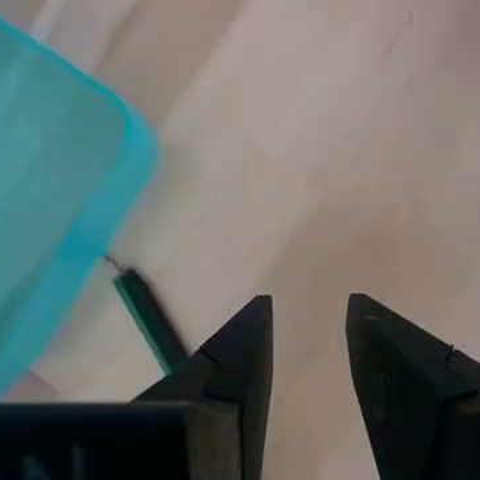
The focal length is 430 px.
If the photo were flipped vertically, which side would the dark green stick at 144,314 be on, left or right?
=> left
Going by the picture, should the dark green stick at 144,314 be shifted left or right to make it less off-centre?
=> right
